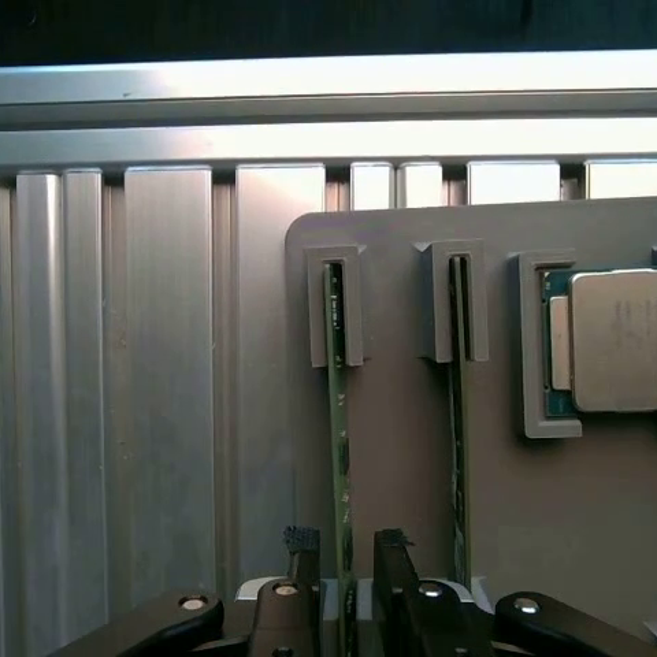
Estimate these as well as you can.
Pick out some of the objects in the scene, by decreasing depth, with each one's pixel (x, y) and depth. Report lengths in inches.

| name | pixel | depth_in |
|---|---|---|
| green RAM stick | [333, 273] | 6.2 |
| green RAM stick | [459, 288] | 6.0 |

